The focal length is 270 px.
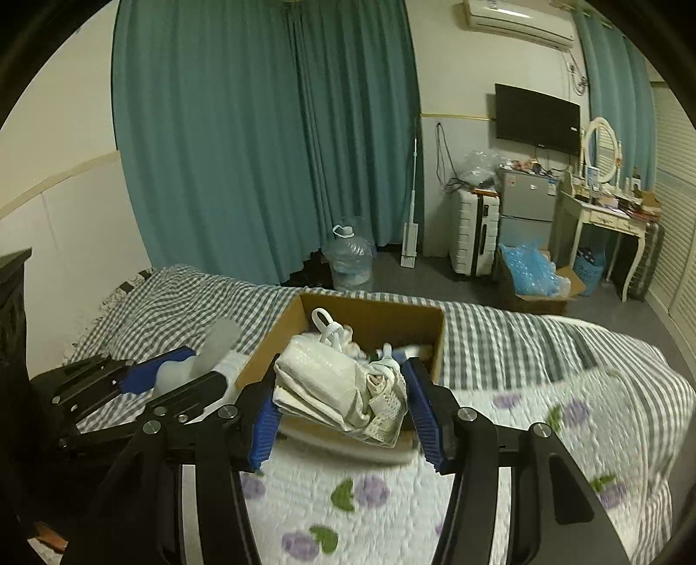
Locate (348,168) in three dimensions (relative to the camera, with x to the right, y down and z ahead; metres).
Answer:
(0.001, -1.005, 2.031)

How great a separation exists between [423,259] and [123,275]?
6.629 ft

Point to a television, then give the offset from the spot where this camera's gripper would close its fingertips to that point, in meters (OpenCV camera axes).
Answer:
(537, 120), offset (1.351, -1.262, 1.120)

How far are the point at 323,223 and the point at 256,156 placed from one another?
97.9cm

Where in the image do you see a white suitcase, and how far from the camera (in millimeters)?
[474,235], 1570 millimeters

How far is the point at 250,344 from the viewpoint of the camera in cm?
49.0

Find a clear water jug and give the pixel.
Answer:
(350,257)

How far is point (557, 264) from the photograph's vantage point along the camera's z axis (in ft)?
5.197

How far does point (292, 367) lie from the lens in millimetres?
99

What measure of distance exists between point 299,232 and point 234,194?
774 millimetres

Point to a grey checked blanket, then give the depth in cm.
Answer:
(183, 300), 61.5 cm

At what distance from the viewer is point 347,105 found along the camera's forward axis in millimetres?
1732

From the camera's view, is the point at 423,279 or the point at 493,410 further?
the point at 423,279

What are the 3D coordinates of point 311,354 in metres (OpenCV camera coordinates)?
(-0.015, 0.025, 0.106)

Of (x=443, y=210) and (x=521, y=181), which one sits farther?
(x=443, y=210)

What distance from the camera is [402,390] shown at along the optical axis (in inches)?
4.00

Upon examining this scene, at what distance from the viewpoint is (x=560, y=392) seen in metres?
0.289

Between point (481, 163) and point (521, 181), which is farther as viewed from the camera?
point (481, 163)

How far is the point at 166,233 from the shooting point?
91.9 cm

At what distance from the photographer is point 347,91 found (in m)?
1.667

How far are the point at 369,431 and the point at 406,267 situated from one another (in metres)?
2.017
